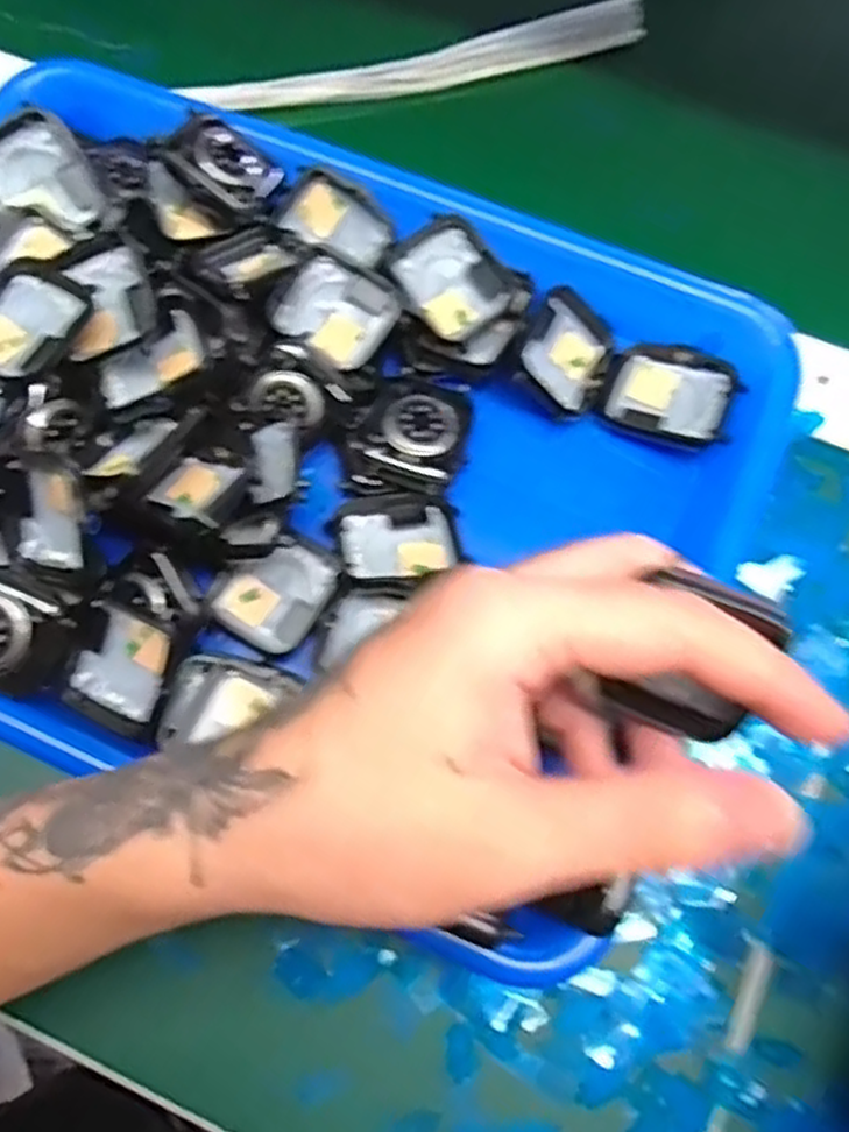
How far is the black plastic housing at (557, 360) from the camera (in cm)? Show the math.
Endpoints: (587, 305), (539, 401)
Real span ~ 4.0 cm
Apparent span = sqrt((587 - 539)**2 + (401 - 305)**2) = 107 px
Focal length ~ 870 px
Depth = focal length * real span / apparent span = 870 * 4.0 / 107 = 32.5 cm
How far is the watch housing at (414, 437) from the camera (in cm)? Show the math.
Endpoints: (342, 437), (468, 436)
Real span ~ 4.6 cm
Apparent span = sqrt((468 - 342)**2 + (437 - 436)**2) = 126 px
Depth = focal length * real span / apparent span = 870 * 4.6 / 126 = 31.8 cm
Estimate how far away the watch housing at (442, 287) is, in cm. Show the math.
Endpoints: (411, 235), (489, 325)
Real span ~ 4.4 cm
Apparent span = sqrt((489 - 411)**2 + (325 - 235)**2) = 119 px
Depth = focal length * real span / apparent span = 870 * 4.4 / 119 = 32.2 cm
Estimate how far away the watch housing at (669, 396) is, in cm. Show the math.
Endpoints: (606, 372), (729, 413)
Real span ~ 4.8 cm
Apparent span = sqrt((729 - 606)**2 + (413 - 372)**2) = 130 px
Depth = focal length * real span / apparent span = 870 * 4.8 / 130 = 32.1 cm
